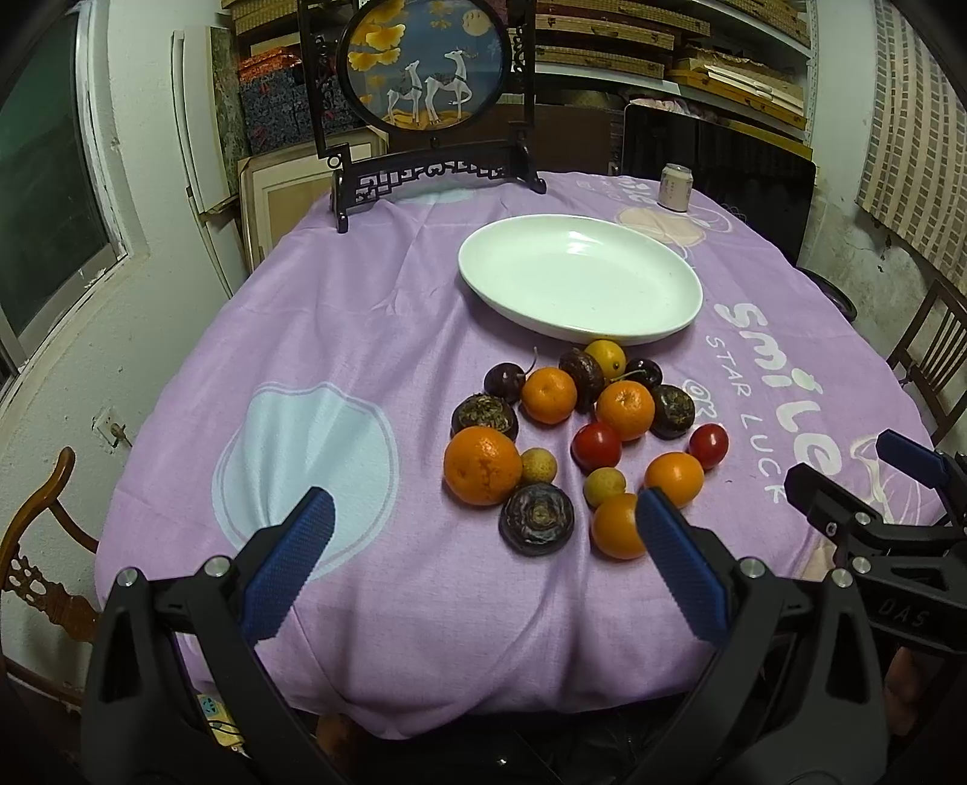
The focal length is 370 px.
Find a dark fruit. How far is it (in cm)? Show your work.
Pixel: (538, 511)
Endpoints: (498, 527), (574, 512)
Apparent span = √((574 − 498)² + (527 − 512)²) = 77 px
Physical span ≈ 4.1 cm
Distance = focal length × physical span ÷ apparent span = 370 × 4.1 ÷ 77 = 19.7 cm
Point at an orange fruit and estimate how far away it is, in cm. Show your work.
Pixel: (549, 396)
Endpoints: (536, 421), (562, 370)
Apparent span = √((562 − 536)² + (421 − 370)²) = 57 px
Physical span ≈ 3.8 cm
Distance = focal length × physical span ÷ apparent span = 370 × 3.8 ÷ 57 = 24.7 cm
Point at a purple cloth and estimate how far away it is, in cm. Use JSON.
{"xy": [330, 374], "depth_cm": 28.8}
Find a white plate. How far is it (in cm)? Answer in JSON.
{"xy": [575, 279], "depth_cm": 38.1}
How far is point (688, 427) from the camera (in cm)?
23.6
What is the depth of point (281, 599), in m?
0.07
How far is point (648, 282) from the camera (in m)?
0.38
